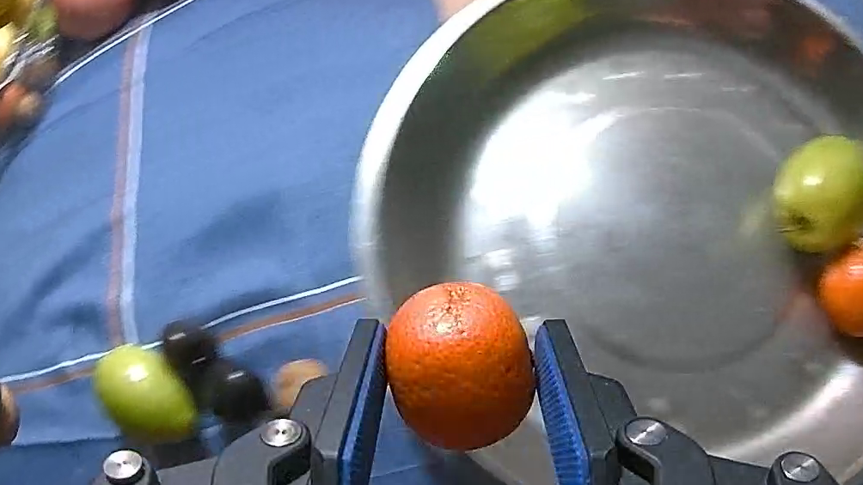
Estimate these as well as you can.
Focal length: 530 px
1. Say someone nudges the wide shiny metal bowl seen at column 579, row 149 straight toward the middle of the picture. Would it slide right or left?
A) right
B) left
B
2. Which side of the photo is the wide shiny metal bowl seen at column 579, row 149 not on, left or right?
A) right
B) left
B
